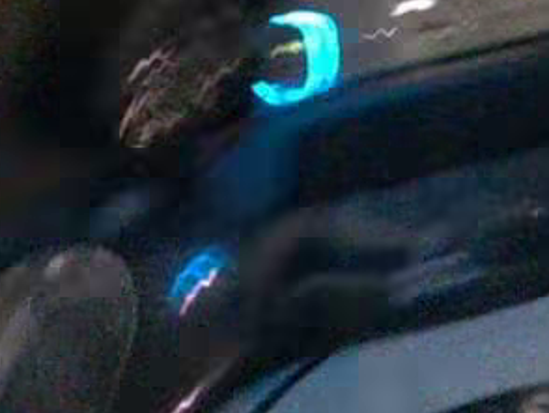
what is the distance from camera to pixel (249, 64) minus the distance to pixel (66, 331)
Report lengths in centimetres. Format: JSON
=> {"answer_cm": 24.8}
what is the distance from camera to pixel (322, 350) minus the distance to pixel (98, 75)
Report lengths in centimetres. Format: JSON
=> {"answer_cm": 5.0}
57 centimeters: is pixel (189, 184) farther than that from the camera? Format: JSON
=> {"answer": false}
